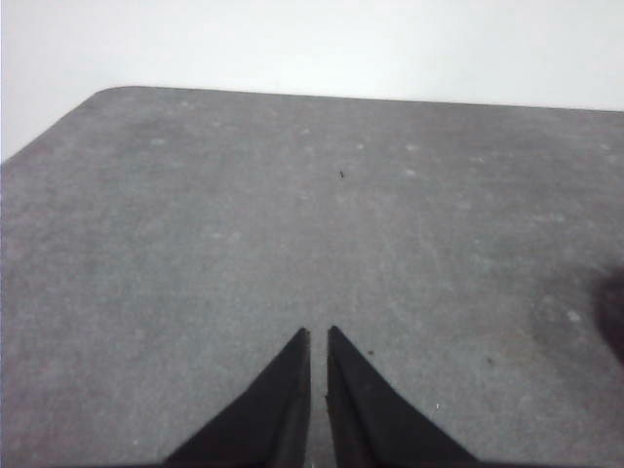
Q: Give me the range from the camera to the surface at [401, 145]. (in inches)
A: 21.9
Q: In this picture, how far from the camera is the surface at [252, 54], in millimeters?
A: 666
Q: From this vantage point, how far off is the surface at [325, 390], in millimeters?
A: 247
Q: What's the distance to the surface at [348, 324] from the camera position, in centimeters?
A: 29.1
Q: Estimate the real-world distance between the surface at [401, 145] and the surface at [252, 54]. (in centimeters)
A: 28.1
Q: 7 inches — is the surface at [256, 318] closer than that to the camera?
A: no
